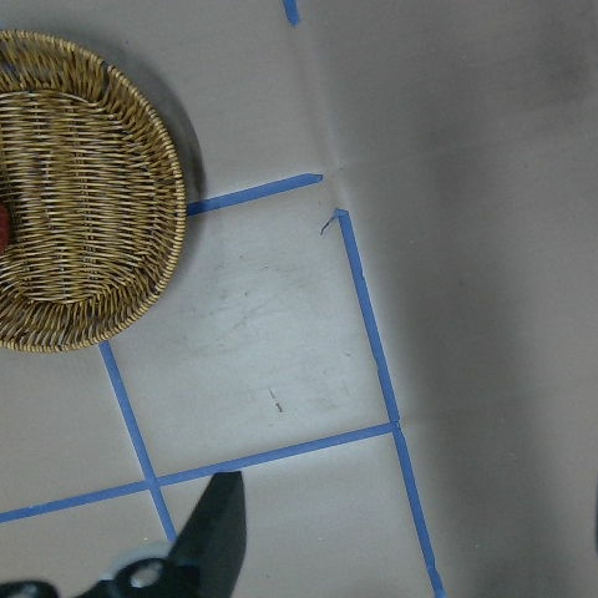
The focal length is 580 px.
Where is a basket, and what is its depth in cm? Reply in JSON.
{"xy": [60, 136], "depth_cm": 47.3}
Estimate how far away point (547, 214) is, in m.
0.49
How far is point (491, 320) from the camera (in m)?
0.51
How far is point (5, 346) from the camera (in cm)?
47.5
